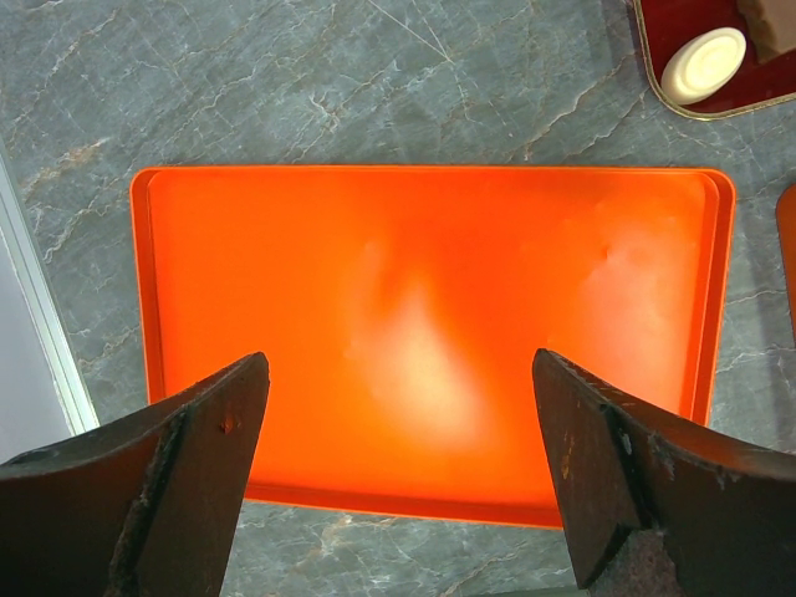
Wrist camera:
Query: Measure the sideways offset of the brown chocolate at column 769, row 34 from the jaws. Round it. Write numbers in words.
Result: Right: seventeen centimetres.
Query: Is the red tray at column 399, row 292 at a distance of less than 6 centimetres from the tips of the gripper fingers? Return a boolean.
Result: False
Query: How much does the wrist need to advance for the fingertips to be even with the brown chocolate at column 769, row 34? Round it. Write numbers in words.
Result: Fifteen centimetres.
